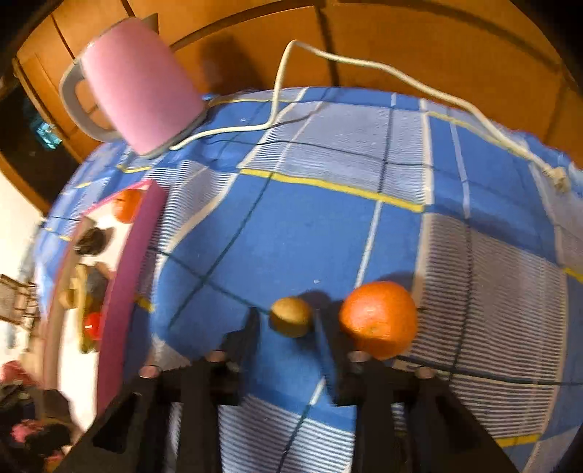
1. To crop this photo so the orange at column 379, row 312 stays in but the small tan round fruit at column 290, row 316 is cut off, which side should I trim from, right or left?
left
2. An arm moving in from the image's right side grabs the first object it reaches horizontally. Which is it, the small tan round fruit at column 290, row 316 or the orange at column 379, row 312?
the orange
